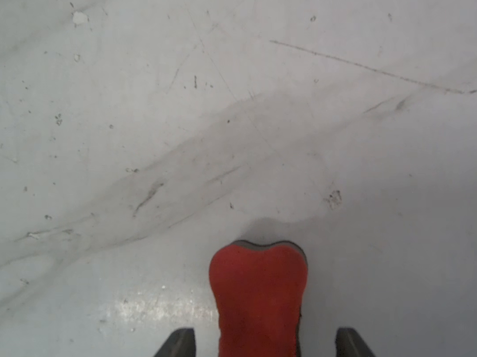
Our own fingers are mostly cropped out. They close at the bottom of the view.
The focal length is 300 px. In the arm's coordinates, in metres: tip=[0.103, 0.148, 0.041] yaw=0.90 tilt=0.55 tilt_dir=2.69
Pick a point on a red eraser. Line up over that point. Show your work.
Red eraser: pixel (257, 324)
Going straight down, the gripper lands at: (270, 330)
Offset right in the image ≈ -0.005 m
Offset up in the image ≈ 0.003 m
Image right, in the arm's axes = (cos(yaw), sin(yaw)) = (cos(0.90), sin(0.90)) = (0.622, 0.783)
Image up, in the arm's axes = (-sin(yaw), cos(yaw)) = (-0.783, 0.622)
Move = offset right × image right + offset up × image up = -0.005 × (0.622, 0.783) + 0.003 × (-0.783, 0.622) = (-0.005, -0.002) m
Goal = tip + move = (0.103, 0.148) + (-0.005, -0.002) = (0.098, 0.146) m
Length of the move = √((-0.005)² + (-0.002)²) = 0.005 m
Already lined up (within 0.02 m)? 0.005 < 0.02, so yes
